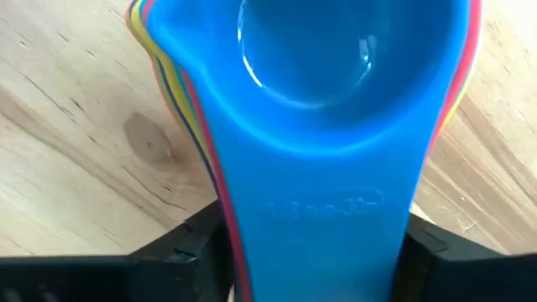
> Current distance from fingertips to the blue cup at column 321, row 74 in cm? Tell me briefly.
Straight-line range from the fingertips to the blue cup at column 321, row 74: 5.5cm.
